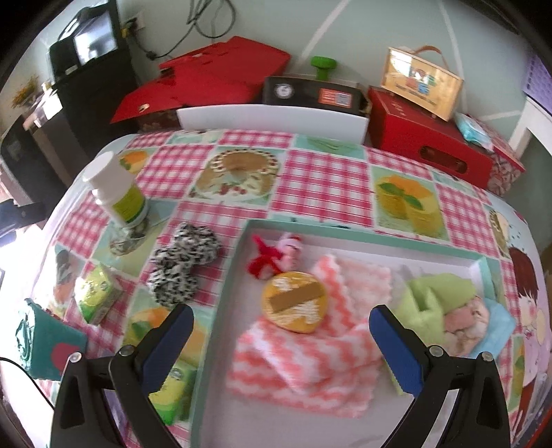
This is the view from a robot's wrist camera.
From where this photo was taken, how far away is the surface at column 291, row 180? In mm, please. 278 mm
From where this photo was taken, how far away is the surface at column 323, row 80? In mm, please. 510 mm
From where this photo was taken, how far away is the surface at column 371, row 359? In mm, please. 117 mm
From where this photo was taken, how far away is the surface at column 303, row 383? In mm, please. 100 mm
